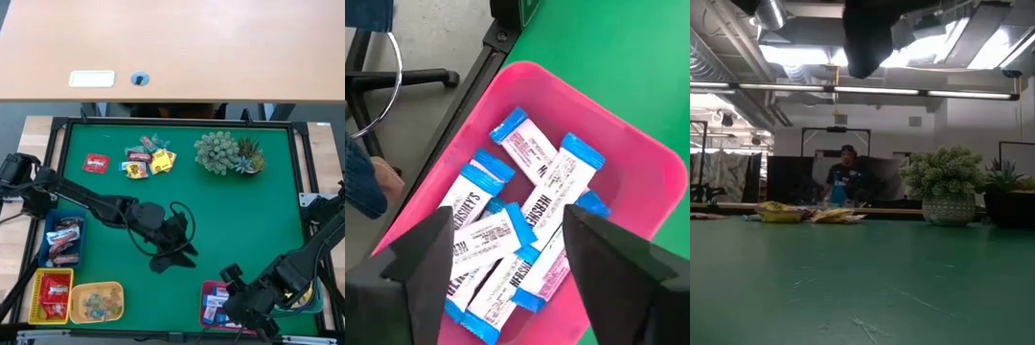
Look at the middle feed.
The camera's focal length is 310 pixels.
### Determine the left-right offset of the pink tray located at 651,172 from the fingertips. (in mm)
It's 100 millimeters to the right.

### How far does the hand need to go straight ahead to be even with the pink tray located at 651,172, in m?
0.088 meters or so.

